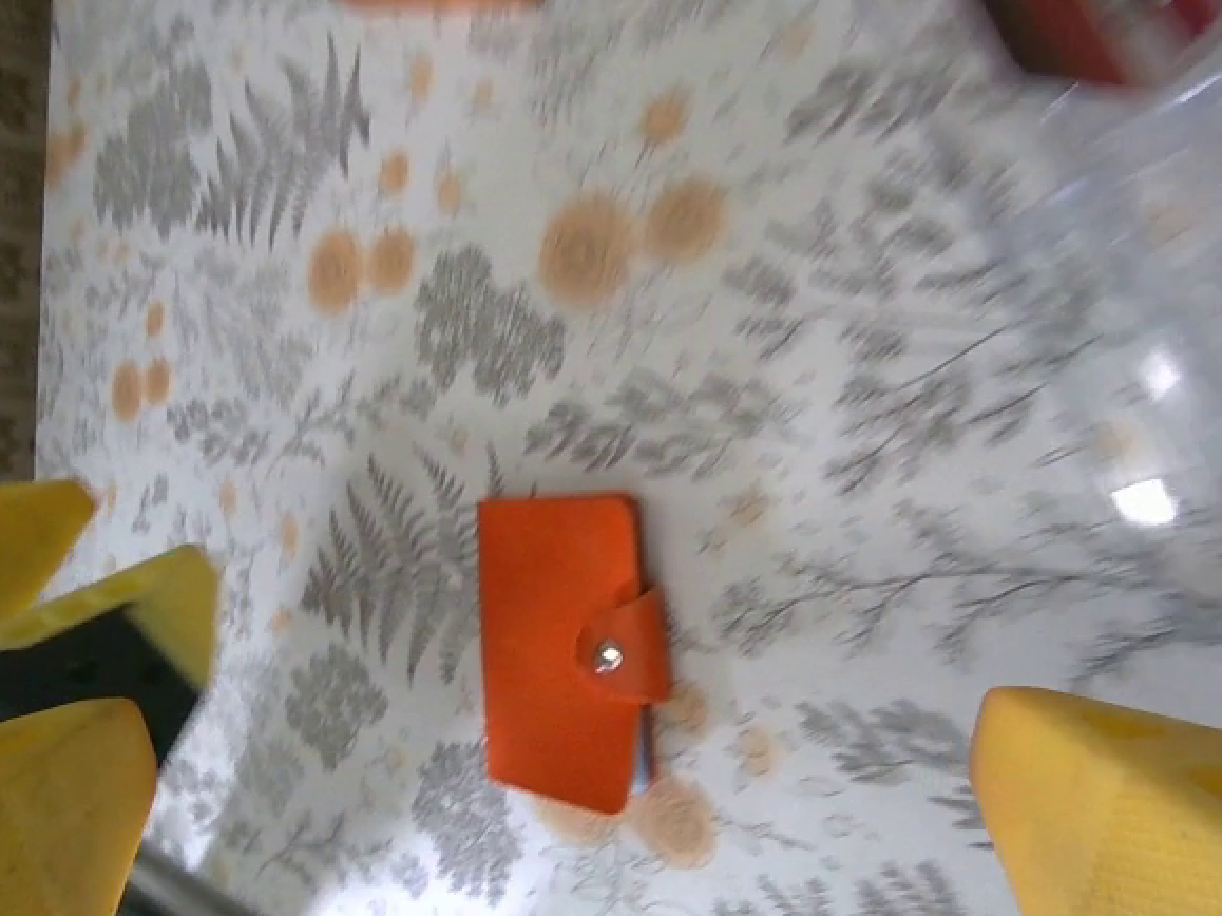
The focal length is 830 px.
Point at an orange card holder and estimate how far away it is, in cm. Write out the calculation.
Location: (573, 621)
Edge pixels: (568, 499), (583, 807)
Apparent size = sqrt((583 - 568)^2 + (807 - 499)^2) = 308 px
Actual size: about 10.1 cm
Depth = focal length * actual size / apparent size = 830 * 10.1 / 308 = 27.2 cm
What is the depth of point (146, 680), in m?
0.209
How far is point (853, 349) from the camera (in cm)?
24.1
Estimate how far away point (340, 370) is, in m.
0.389
